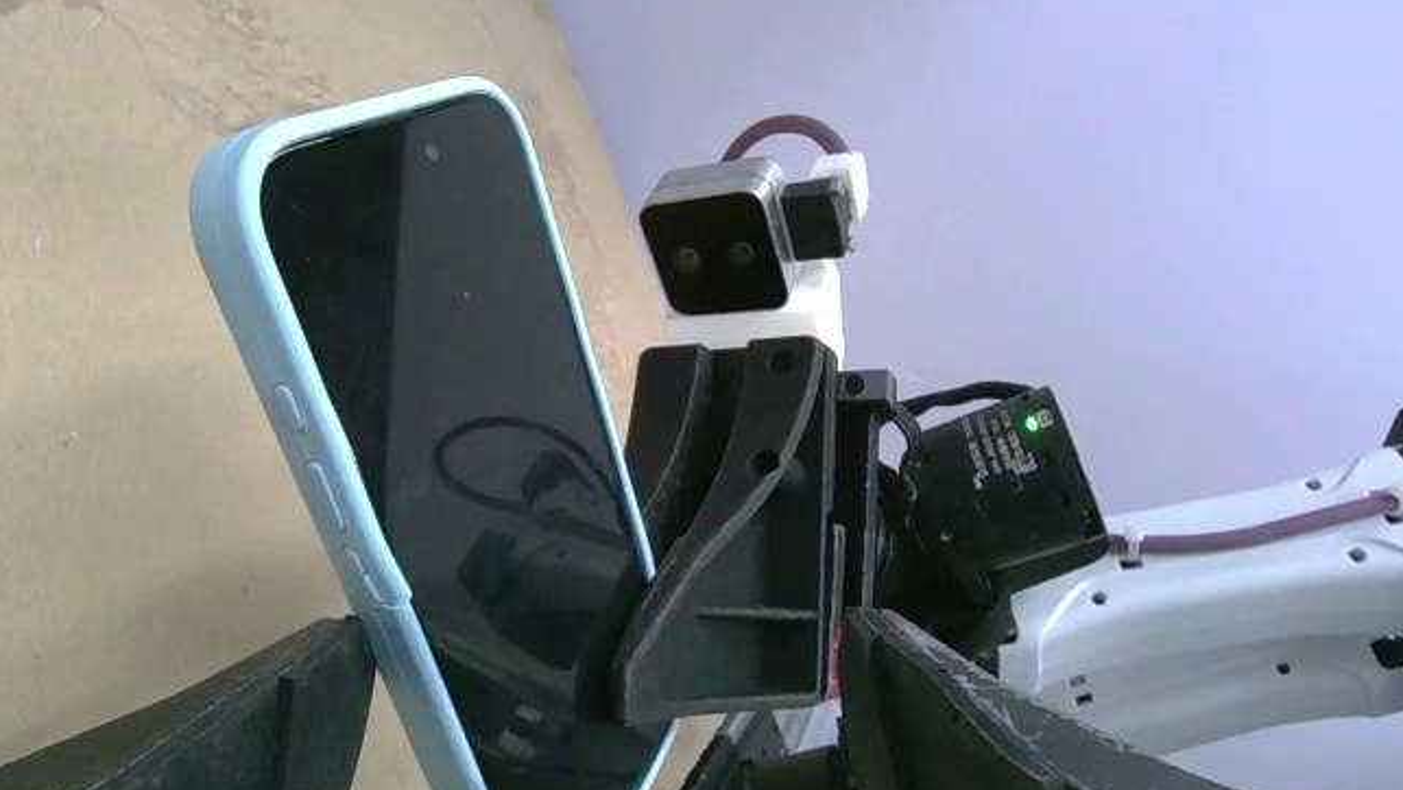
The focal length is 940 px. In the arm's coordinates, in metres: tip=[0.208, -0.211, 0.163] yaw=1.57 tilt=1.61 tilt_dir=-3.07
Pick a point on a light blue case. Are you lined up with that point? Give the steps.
Light blue case: at (228, 184)
Spot straight below the gripper: (478, 679)
Offset right in the image ≈ -0.080 m
Offset up in the image ≈ 0.021 m
Image right, in the arm's axes = (cos(yaw), sin(yaw)) = (cos(1.57), sin(1.57)) = (0.001, 1.000)
Image up, in the arm's axes = (-sin(yaw), cos(yaw)) = (-1.000, 0.001)
Move = offset right × image right + offset up × image up = -0.080 × (0.001, 1.000) + 0.021 × (-1.000, 0.001) = (-0.021, -0.080) m
Target = tip + move = (0.208, -0.211) + (-0.021, -0.080) = (0.187, -0.291) m
Length of the move = √((-0.021)² + (-0.080)²) = 0.083 m
Lined up (within 0.02 m)? 0.083 ≥ 0.02, so no
